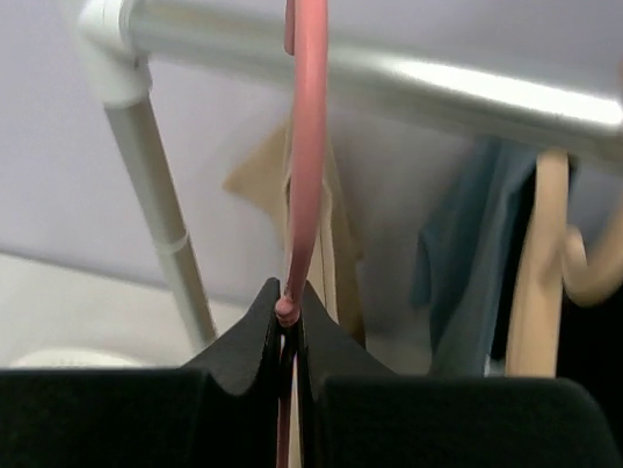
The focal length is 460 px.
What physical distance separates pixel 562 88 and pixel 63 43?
0.44 m

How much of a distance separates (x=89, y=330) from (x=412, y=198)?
502 millimetres

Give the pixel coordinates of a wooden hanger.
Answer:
(551,252)

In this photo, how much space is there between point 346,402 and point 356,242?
1.606 feet

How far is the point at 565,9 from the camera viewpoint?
11.90 inches

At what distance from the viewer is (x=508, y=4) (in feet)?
1.01

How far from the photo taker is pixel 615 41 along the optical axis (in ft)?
1.02

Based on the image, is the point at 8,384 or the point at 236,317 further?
the point at 236,317

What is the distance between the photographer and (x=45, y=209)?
2.055 feet

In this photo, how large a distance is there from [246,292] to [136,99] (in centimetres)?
50.7

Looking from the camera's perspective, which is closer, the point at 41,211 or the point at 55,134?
the point at 55,134

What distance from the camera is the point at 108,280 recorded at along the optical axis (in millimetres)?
710

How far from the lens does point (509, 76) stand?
0.11 meters

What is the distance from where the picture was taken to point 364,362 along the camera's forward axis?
83 millimetres

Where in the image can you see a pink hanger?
(304,124)

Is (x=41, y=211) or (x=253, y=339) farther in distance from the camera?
(x=41, y=211)

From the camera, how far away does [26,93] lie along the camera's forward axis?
46.7 cm

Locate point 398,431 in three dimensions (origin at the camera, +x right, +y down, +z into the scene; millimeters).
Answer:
(6, 14, 32)

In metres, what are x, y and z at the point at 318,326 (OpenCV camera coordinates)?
(0.001, 0.021, 0.102)
